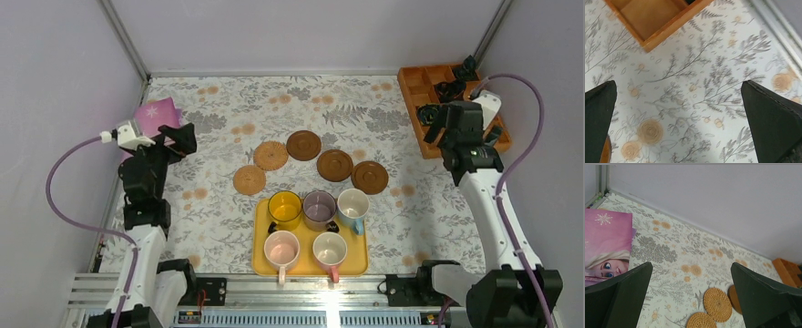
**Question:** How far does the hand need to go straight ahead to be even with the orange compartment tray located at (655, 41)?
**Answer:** Something like 15.3 cm.

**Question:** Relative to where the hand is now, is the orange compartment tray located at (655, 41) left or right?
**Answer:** It's left for the orange compartment tray located at (655, 41).

